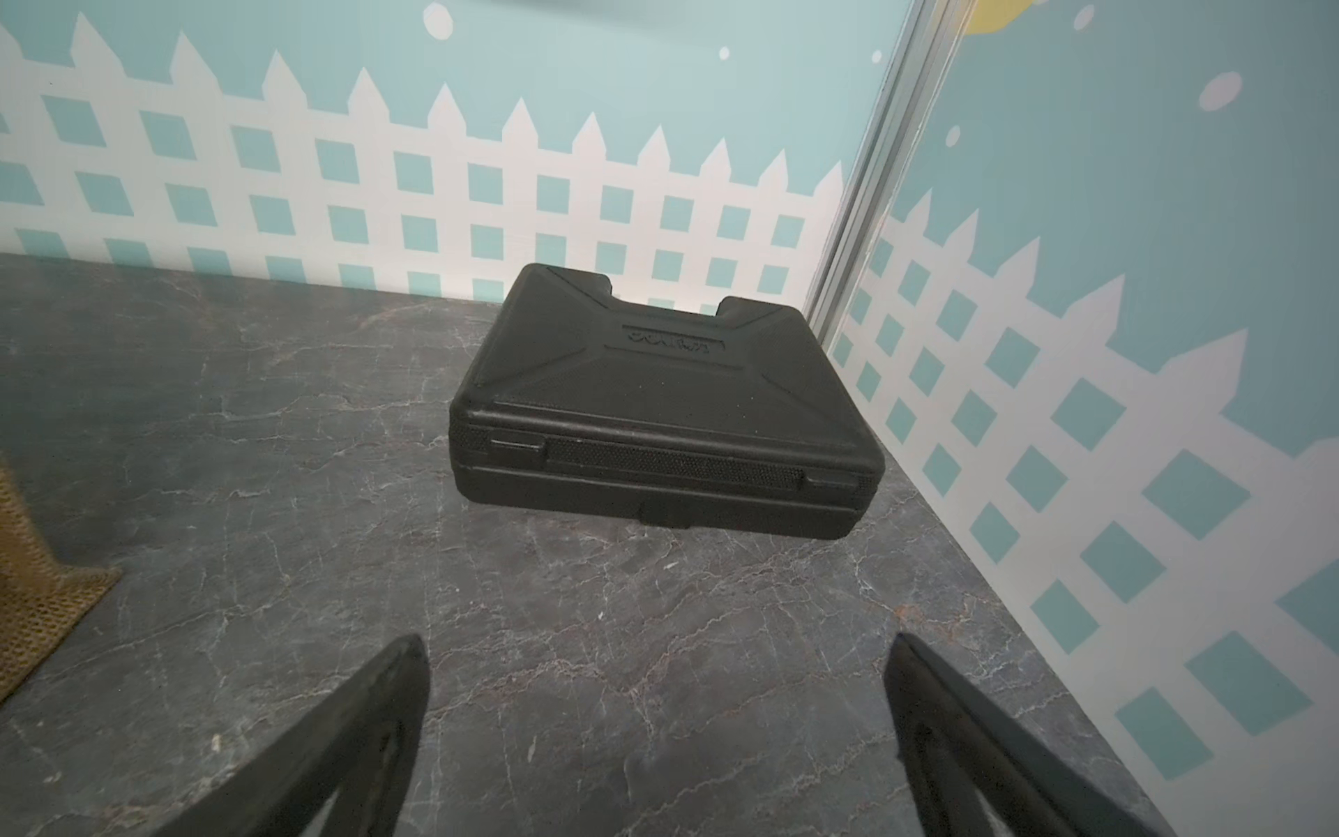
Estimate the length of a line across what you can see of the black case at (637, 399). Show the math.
Actual span ≈ 22.4 cm
Edges: (463, 377), (870, 429)
Apparent span = √((870 - 463)² + (429 - 377)²) = 410 px
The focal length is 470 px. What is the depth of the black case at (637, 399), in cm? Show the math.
Distance from the camera = focal length · actual span / apparent span = 470 · 22.4 / 410 = 25.7 cm
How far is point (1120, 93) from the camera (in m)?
0.271
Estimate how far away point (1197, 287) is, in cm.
23.5
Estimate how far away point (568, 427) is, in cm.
23.1
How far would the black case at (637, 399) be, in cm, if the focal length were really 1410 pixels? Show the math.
Distance from the camera = focal length · actual span / apparent span = 1410 · 22.4 / 410 = 77.0 cm
